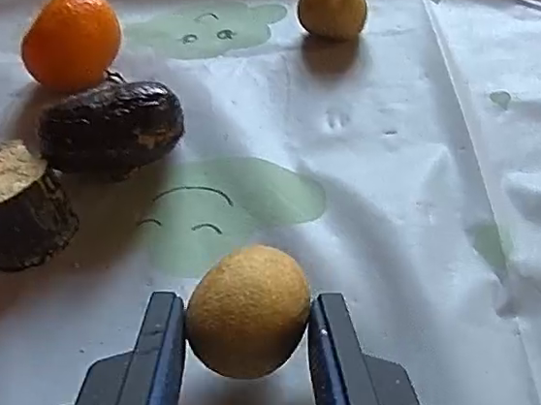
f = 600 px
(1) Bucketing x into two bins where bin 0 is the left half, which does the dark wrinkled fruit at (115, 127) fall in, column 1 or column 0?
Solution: Column 0.
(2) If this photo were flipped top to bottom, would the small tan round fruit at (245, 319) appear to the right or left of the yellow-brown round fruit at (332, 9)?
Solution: Left.
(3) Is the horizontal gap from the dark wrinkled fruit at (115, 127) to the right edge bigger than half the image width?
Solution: Yes.
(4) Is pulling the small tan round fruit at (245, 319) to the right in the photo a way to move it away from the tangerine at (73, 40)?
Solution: Yes.
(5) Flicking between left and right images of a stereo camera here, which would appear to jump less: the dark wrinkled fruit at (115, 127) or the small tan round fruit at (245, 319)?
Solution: The dark wrinkled fruit.
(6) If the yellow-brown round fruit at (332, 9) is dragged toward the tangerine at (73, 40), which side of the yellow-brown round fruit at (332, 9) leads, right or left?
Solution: Left.
